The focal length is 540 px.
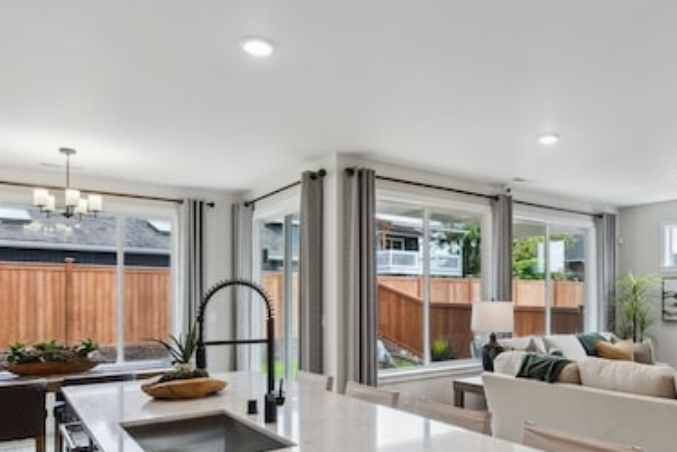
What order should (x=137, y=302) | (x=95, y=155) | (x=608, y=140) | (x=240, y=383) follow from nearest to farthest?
(x=240, y=383)
(x=608, y=140)
(x=95, y=155)
(x=137, y=302)

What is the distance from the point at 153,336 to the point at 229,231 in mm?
1479

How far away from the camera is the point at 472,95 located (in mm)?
3399

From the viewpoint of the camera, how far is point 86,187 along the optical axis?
19.7 ft

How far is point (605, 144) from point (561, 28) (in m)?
2.16

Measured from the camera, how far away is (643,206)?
690 centimetres

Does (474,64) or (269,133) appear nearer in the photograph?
(474,64)

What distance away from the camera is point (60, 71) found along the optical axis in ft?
10.9

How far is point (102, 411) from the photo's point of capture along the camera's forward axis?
226 cm

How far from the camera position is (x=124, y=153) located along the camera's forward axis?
16.7 feet

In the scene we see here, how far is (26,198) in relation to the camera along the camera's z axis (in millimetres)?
5806

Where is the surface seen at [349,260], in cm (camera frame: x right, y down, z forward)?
(12, 31, 475)

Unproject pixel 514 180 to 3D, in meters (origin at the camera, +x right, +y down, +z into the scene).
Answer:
(1.94, -0.49, 5.76)

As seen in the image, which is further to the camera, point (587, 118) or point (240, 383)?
point (587, 118)

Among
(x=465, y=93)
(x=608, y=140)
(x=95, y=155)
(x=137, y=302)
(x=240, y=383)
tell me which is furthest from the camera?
(x=137, y=302)

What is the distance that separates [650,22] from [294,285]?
14.8ft

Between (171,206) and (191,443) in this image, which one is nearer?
(191,443)

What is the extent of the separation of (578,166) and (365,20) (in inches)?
131

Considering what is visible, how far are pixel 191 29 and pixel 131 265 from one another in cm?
424

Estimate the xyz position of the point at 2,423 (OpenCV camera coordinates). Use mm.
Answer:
(-2200, 1336, 3814)

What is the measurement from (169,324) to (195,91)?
11.9 ft

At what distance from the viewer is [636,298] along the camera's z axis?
21.3 feet

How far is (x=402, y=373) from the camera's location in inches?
202
